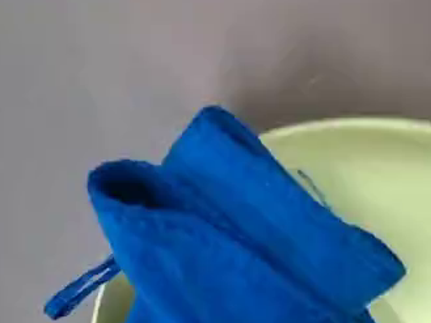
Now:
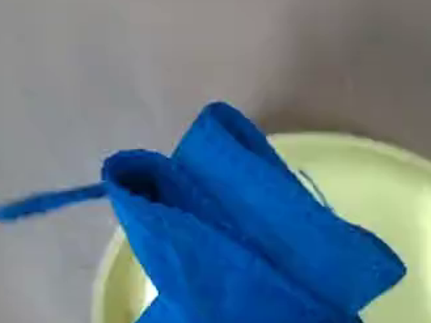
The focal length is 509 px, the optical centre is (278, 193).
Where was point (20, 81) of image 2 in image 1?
[31, 139]
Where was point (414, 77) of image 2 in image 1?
out of view
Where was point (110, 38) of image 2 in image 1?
[127, 80]
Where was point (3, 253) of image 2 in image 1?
out of view
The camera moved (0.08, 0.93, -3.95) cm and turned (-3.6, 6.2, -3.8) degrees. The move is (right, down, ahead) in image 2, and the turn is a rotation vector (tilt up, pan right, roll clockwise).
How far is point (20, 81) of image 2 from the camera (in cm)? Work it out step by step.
In image 1: (31, 139)
Lens distortion: small
With the camera's turn undone = (31, 139) rotated by (3.6, -6.2, 3.8) degrees = (-38, 83)
Disparity in x = -38 - 20 = -58 px
Pixels from centre = -38 - 278 = -316 px
Depth = (focal length * move right - pixels from centre * move ahead) / disparity = (509 * 0.08 - (-316) * (-3.95)) / (-58) = (40.72 - 1248.2) / (-58) = -1207.48 / (-58) = 20.8 cm
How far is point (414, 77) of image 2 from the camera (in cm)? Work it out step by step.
In image 1: out of view, so can't triangulate
Estimated depth: about 18.8 cm
